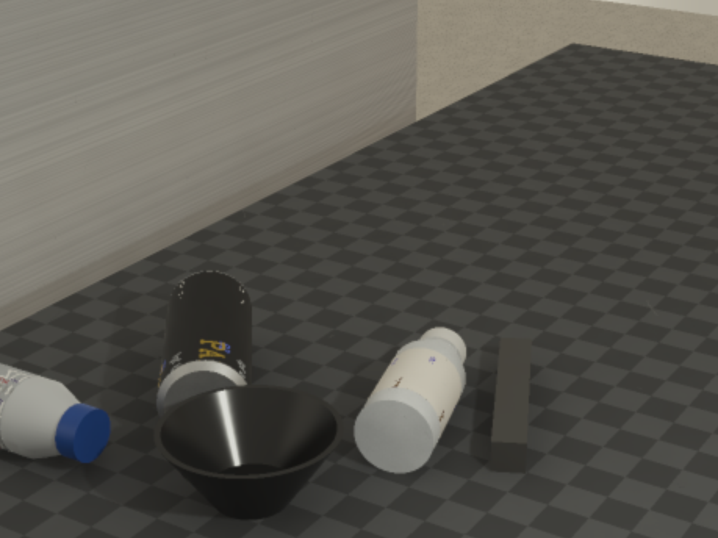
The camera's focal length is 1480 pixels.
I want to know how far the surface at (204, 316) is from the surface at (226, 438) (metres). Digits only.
0.095
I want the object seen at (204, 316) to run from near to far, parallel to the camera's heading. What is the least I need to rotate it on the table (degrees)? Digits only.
4
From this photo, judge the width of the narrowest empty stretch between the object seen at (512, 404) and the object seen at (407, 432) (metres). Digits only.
0.018
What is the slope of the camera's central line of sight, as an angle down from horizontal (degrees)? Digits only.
23
